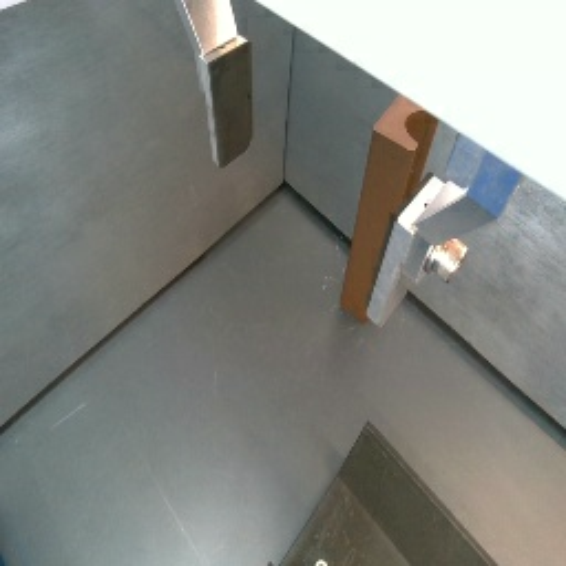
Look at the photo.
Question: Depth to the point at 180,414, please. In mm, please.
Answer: Somewhere near 290 millimeters.

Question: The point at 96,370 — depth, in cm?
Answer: Its depth is about 30.8 centimeters.

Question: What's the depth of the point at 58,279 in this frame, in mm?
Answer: Depth: 293 millimeters.

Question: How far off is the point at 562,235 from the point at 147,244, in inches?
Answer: About 14.1 inches apart.

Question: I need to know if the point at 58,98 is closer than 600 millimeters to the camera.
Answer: yes

